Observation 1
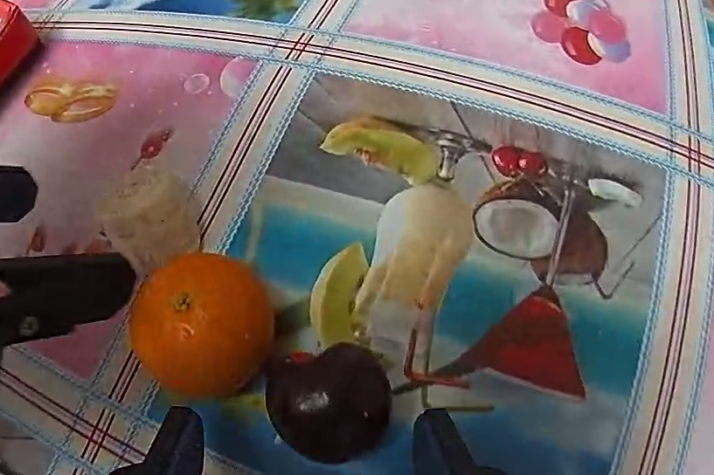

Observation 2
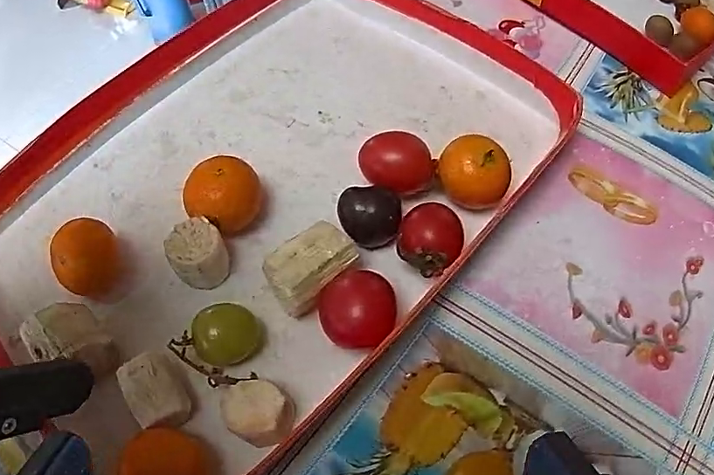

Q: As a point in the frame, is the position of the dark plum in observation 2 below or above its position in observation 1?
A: above
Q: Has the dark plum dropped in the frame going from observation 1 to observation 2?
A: no
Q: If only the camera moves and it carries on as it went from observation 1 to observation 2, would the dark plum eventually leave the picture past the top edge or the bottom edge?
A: the top edge
